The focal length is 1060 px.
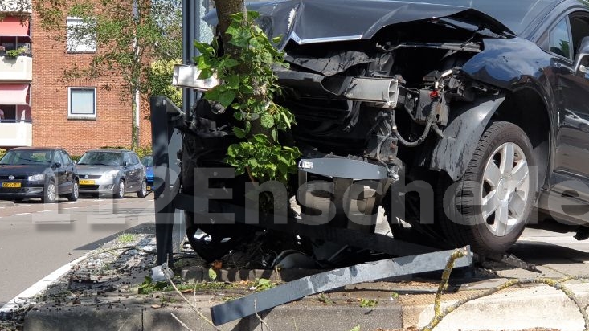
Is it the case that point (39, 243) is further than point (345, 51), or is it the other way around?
point (39, 243)

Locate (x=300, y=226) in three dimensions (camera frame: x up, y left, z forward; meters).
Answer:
(-0.36, -0.03, 6.23)

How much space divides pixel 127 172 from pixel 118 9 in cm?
704

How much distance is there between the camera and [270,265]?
6.89m

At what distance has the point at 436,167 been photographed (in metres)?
5.64

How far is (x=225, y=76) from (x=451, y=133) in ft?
4.18

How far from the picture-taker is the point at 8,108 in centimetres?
5795

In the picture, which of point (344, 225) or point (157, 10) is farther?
point (157, 10)

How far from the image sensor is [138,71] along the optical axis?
39.5m

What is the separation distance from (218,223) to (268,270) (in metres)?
0.48

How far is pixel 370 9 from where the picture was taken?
18.8 feet

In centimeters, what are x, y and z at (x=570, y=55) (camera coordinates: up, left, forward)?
(72, -181, 689)

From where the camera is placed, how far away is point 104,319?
18.8ft

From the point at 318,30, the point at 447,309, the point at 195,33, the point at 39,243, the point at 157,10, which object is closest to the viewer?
the point at 447,309

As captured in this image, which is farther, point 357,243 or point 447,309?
point 357,243

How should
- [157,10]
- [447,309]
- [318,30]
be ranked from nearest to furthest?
[447,309], [318,30], [157,10]

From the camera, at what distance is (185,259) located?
792 cm

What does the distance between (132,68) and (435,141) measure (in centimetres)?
3453

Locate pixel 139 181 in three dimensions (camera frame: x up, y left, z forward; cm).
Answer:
(-55, 536, 3708)

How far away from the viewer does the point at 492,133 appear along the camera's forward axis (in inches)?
230

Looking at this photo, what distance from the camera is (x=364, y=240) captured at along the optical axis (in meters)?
6.07

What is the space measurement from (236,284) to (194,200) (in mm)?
590

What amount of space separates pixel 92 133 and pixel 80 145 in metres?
0.93
